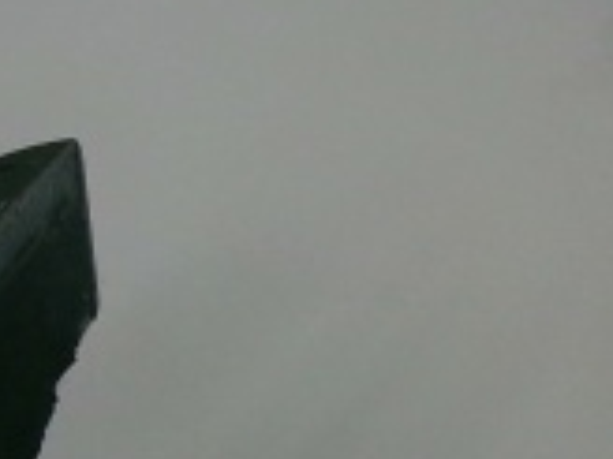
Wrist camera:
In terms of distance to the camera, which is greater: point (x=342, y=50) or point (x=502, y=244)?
Point (x=342, y=50).
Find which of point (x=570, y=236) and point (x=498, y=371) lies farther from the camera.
Point (x=570, y=236).
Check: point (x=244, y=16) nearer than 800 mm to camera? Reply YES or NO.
YES.
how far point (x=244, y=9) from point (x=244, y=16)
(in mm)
About 6 mm.
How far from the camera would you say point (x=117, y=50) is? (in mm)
About 338 mm.
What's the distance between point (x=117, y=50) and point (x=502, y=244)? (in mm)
About 176 mm.
